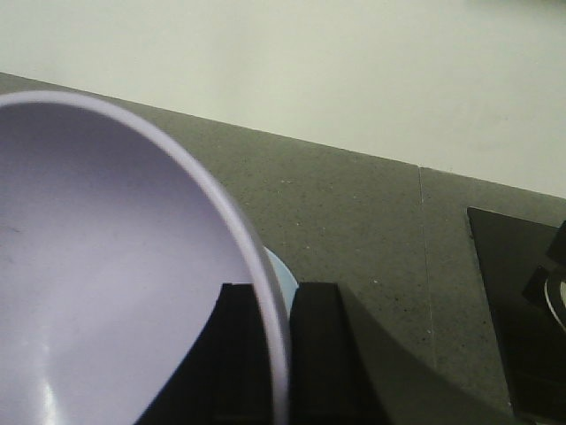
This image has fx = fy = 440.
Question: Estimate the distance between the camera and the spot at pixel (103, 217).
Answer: 15.3 cm

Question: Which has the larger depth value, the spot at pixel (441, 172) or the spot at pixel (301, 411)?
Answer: the spot at pixel (441, 172)

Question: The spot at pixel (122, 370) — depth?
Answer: 15.6 cm

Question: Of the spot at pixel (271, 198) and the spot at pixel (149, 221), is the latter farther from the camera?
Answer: no

